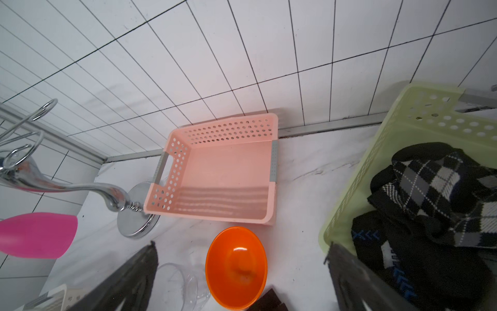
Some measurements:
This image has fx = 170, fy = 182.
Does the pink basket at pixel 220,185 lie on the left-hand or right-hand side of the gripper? left
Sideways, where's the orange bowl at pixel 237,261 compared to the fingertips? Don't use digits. one centimetre to the left
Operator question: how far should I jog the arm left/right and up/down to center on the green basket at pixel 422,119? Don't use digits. thirty-two centimetres to the right / zero centimetres up
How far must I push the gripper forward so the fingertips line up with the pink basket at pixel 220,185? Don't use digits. thirty centimetres
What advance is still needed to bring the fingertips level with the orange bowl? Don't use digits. fifteen centimetres
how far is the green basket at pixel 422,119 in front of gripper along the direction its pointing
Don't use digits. twenty-four centimetres
